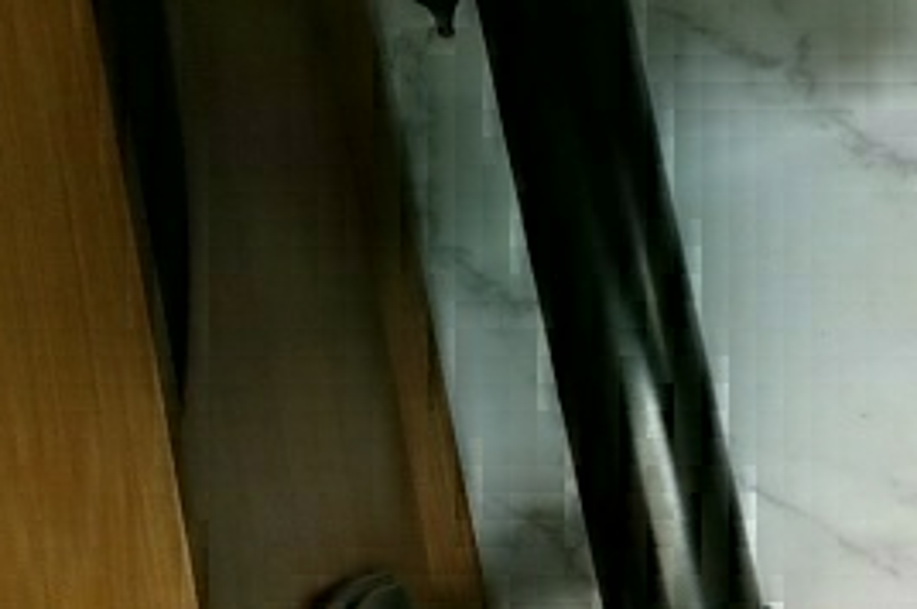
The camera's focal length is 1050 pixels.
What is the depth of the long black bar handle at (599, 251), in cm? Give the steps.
True size ≈ 2.0 cm
Edge pixels: (536, 267), (676, 233)
Size in pixels = √((676 − 536)² + (267 − 233)²) = 144 px
Depth = focal length × true size / size in pixels = 1050 × 2.0 / 144 = 14.6 cm
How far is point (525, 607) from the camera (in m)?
0.226
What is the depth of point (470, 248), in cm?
23.3
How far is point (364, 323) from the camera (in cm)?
19.5
